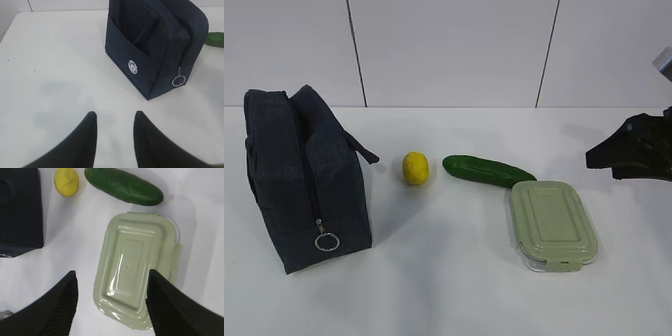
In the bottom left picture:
From the gripper's perspective, how far above or below its aim is the lemon at (66, 180)? No need to be exact.
Answer:
up by 5 centimeters
How far is the lemon at (66, 180) in front of your fingers, counting only the direction they point? No need to be exact.
Answer:
27 centimeters
Are my fingertips within 20 centimeters of the lunch box at (137, 269)? (Y/N)
Answer:
Y
On which side, left or right, of the fingers is the lemon at (66, 180)?
Answer:
left
